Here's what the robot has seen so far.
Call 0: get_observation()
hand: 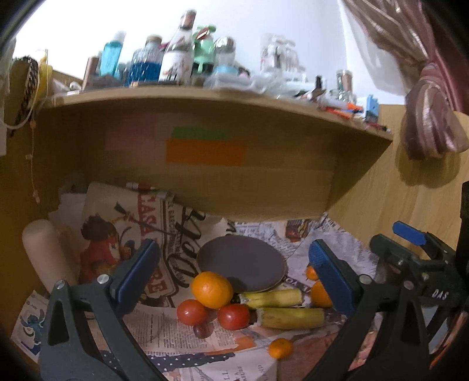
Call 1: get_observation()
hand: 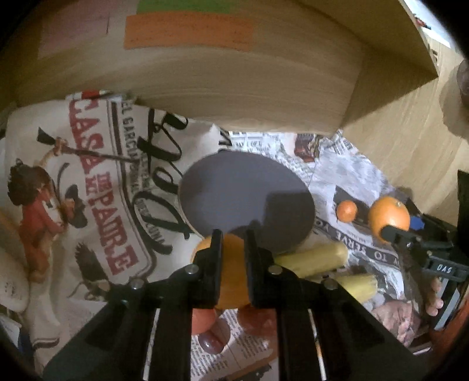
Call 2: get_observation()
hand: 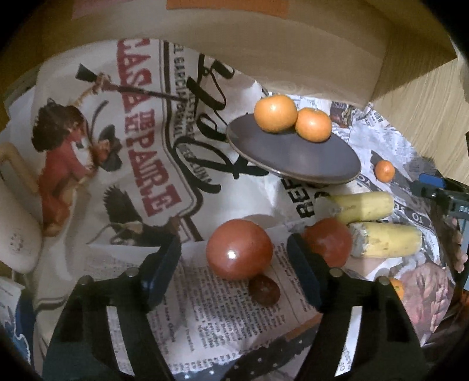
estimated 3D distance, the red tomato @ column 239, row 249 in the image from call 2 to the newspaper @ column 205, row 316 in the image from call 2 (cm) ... 5.6
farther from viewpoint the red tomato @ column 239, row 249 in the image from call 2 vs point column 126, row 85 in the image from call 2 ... point column 126, row 85 in the image from call 2
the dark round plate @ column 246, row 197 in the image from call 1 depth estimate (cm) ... 26.7
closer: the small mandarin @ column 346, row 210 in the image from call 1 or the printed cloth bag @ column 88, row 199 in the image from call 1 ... printed cloth bag
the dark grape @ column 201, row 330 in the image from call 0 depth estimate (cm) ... 20.3
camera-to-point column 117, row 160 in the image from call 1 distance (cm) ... 18.2
